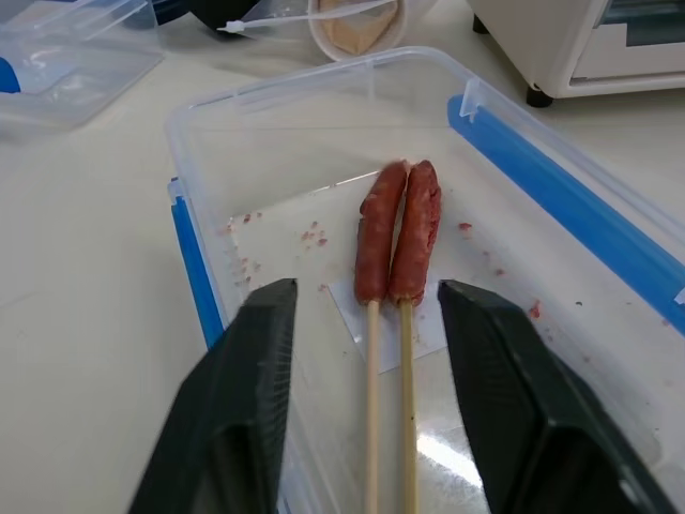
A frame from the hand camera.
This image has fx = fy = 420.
distance from camera to pixel [610, 313]? (Unit: m) Maybe 0.175 meters.
Now determine: pixel [272, 64] or pixel [416, 440], which is farther from the camera? It's pixel [272, 64].
i need the depth for pixel [358, 316]
(Unit: m) I'd say 0.190 meters.
Give me the direct distance from pixel [416, 440] to pixel [521, 285]. (Unit: m) 0.086 meters
nearer the camera? pixel [311, 312] or pixel [637, 423] Should be pixel [637, 423].
Measure how far pixel [637, 423] and pixel [358, 316] are from each other. (Unit: m) It's about 0.112 meters.
